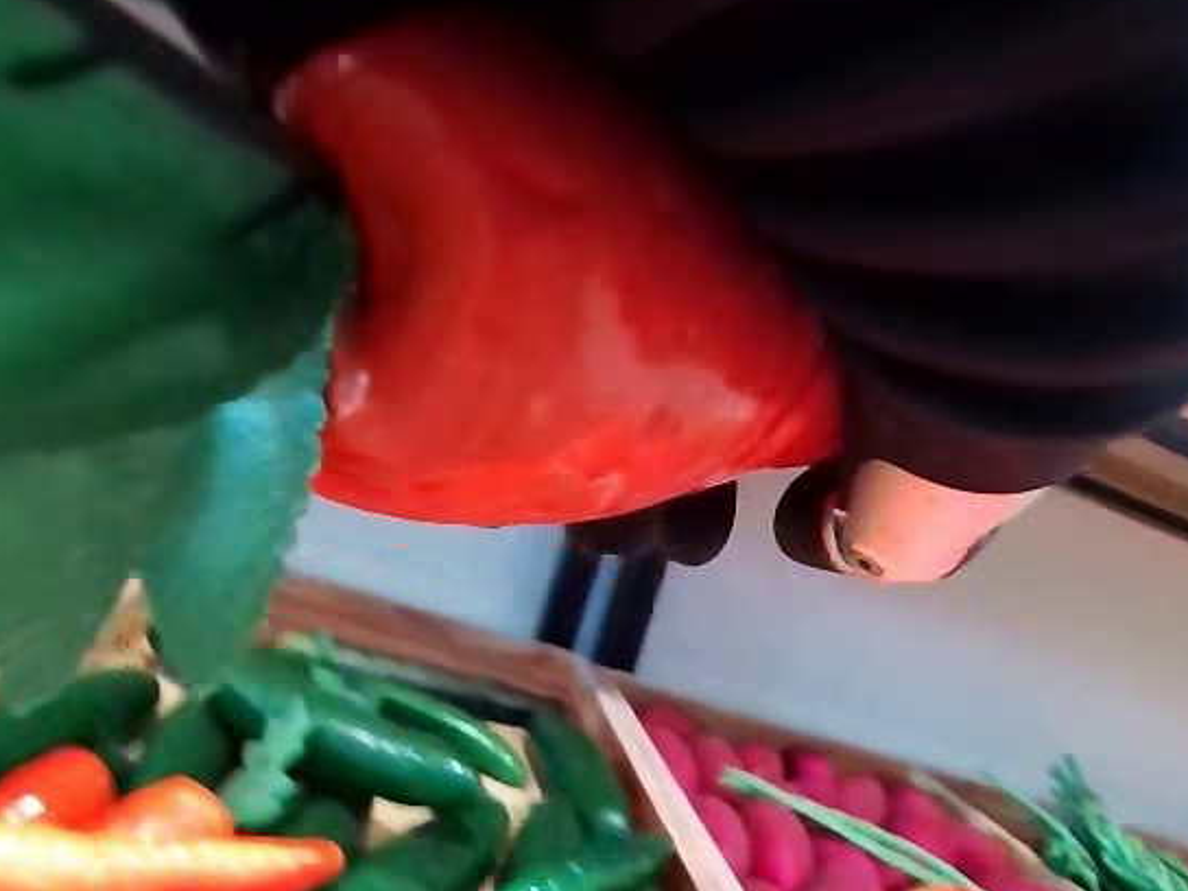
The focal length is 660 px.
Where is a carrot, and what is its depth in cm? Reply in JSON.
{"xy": [549, 311], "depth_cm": 7.3}
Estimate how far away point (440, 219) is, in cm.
6.7
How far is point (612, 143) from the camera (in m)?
0.07
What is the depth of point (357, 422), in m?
0.08
